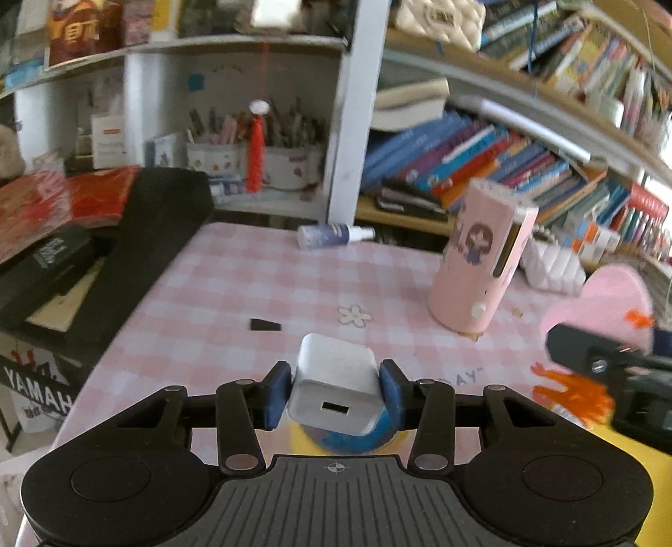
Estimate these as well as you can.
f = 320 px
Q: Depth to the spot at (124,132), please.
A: 47.9cm.
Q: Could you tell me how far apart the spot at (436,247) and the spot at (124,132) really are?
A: 62.7cm.
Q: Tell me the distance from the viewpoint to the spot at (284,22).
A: 30.8cm.
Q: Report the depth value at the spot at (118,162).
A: 52.6cm.
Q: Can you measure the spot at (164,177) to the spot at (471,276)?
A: 47.2cm.
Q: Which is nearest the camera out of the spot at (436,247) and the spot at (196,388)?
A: The spot at (196,388).
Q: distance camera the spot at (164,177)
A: 45.9cm.
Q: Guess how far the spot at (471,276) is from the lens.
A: 31.9cm.
